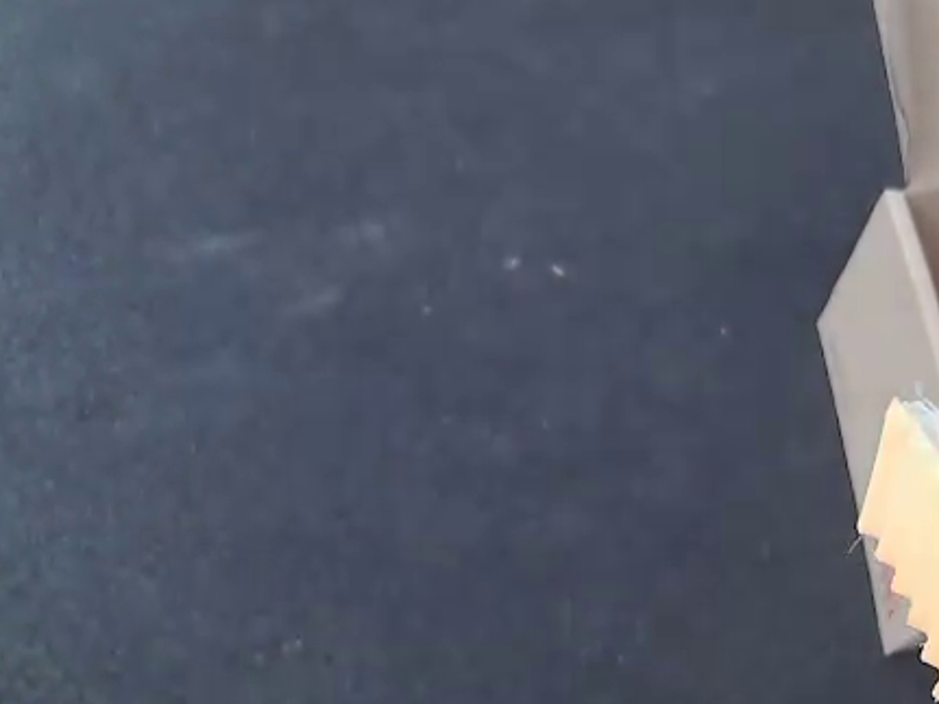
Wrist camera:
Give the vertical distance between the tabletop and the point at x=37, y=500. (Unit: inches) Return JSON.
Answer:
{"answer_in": 0.0}
